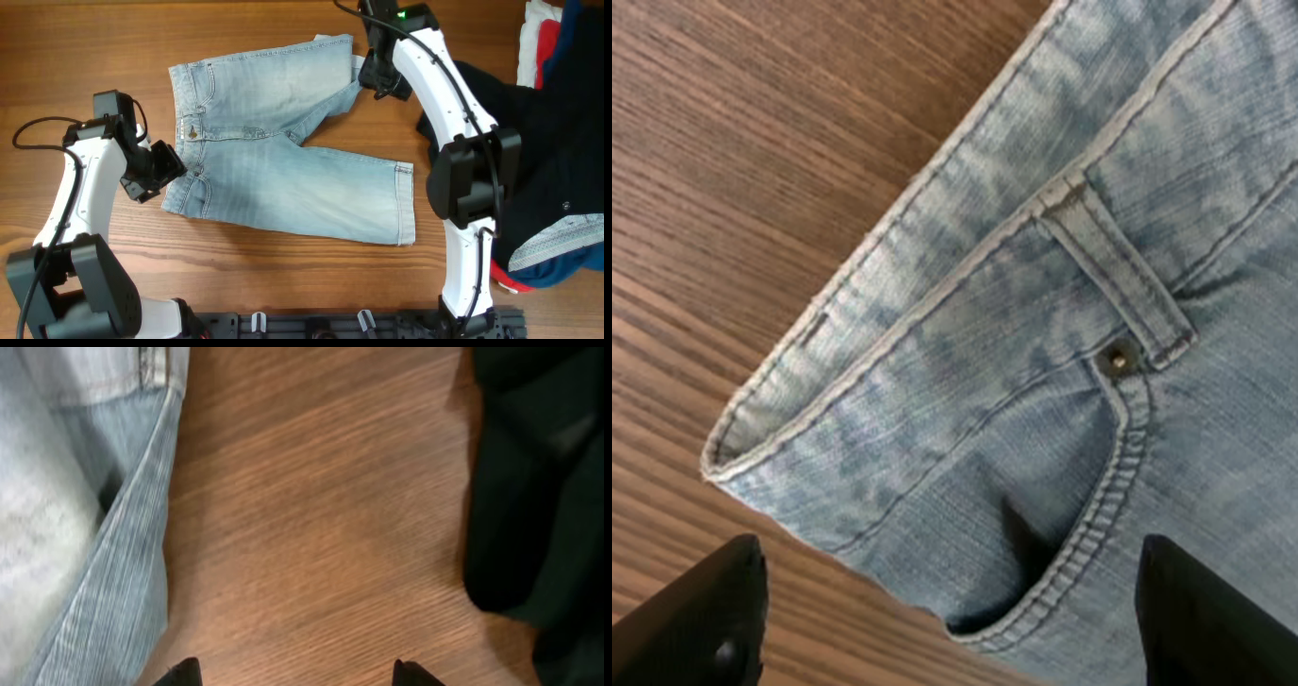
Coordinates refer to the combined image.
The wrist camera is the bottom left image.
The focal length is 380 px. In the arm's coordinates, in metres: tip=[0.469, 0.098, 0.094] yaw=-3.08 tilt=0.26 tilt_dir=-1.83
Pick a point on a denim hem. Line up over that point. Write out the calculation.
Denim hem: at (111, 564)
Going straight down, the gripper lands at: (290, 569)
Gap right in the picture ≈ -0.081 m
Gap up in the picture ≈ 0.010 m
Picture right, in the arm's axes = (cos(yaw), sin(yaw)) = (cos(-3.08), sin(-3.08)) = (-0.998, -0.062)
Picture up, in the arm's axes = (-sin(yaw), cos(yaw)) = (0.062, -0.998)
Move = gap right × picture right + gap up × picture up = -0.081 × (-0.998, -0.062) + 0.010 × (0.062, -0.998) = (0.081, -0.005) m
Target = tip + move = (0.469, 0.098) + (0.081, -0.005) = (0.550, 0.093) m
Distance to move = √(0.081² + (-0.005)²) = 0.081 m
Lined up before the move (within 0.02 m)? 0.081 ≥ 0.02, so no
